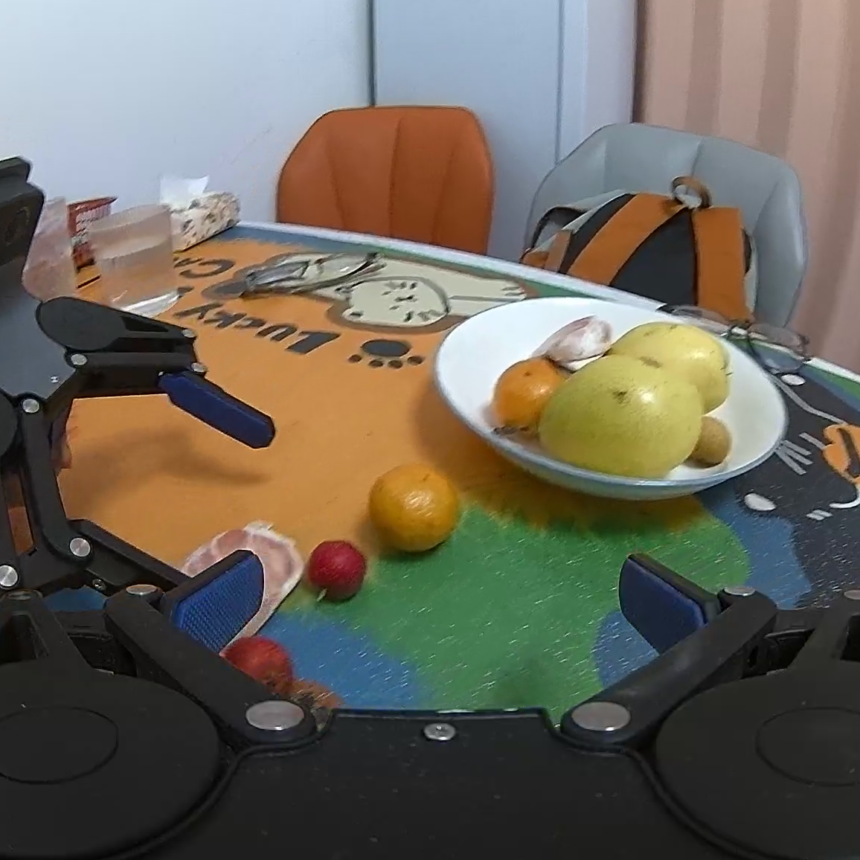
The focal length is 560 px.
The small red fruit @ x=334, y=564 has a width of 0.024 m.
The small orange @ x=413, y=501 has a width of 0.036 m.
A string stretched from the small orange @ x=413, y=501 to the small red fruit @ x=334, y=564 would measure 0.041 m.
